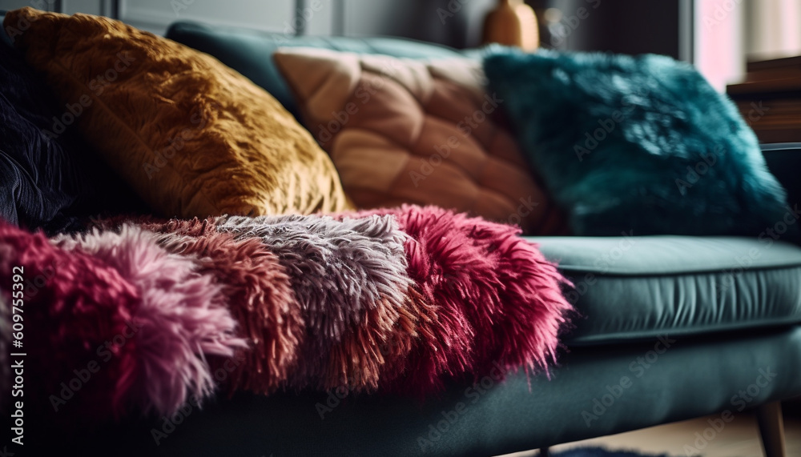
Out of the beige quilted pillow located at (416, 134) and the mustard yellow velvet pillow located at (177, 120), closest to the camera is the mustard yellow velvet pillow.
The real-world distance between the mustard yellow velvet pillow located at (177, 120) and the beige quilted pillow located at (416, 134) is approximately 43.5 centimetres.
